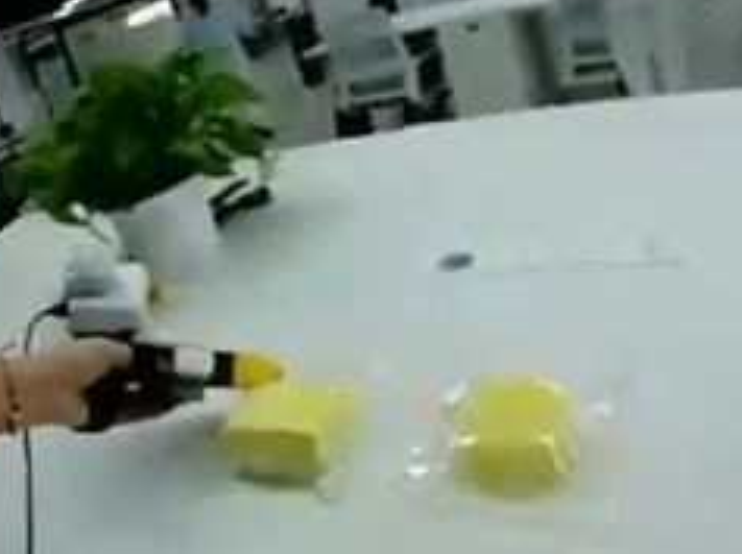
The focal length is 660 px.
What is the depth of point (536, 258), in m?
0.691
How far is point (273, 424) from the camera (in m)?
0.482
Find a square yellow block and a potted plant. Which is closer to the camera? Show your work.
Square yellow block: at (511, 424), depth ~ 42.2 cm
Potted plant: at (129, 151), depth ~ 76.9 cm
Comparison: 42.2 < 76.9
Closer to the camera: square yellow block
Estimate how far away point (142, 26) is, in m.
5.110
